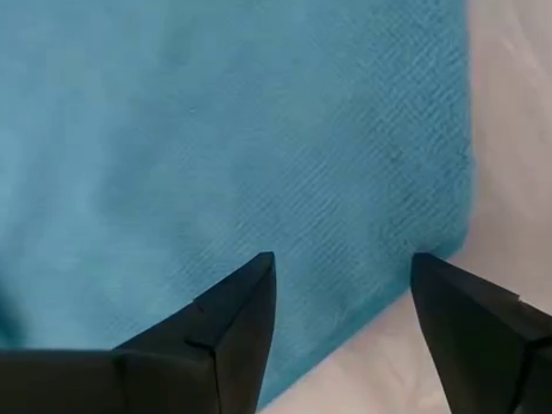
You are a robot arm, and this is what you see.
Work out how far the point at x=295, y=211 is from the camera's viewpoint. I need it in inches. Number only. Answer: 5
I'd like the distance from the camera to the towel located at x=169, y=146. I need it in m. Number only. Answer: 0.14
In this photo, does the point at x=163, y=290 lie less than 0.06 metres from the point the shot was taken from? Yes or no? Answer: no
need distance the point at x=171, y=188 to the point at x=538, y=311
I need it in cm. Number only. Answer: 12
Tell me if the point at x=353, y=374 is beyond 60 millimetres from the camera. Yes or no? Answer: yes
